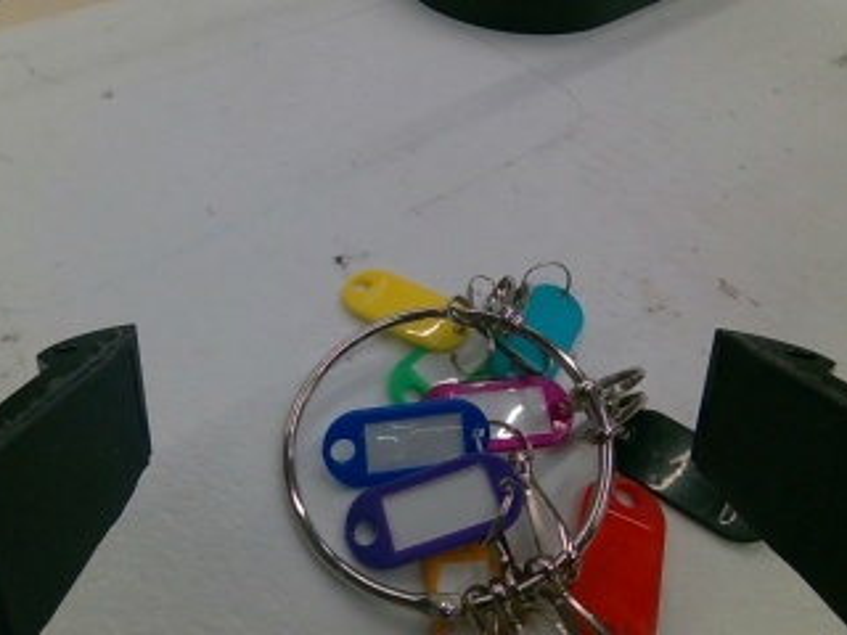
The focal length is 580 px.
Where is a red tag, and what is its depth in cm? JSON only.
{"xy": [618, 586], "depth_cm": 14.3}
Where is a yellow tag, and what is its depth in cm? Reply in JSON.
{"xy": [385, 295], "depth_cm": 20.1}
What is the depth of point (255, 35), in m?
0.314
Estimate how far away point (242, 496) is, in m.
0.159
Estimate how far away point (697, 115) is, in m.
0.286
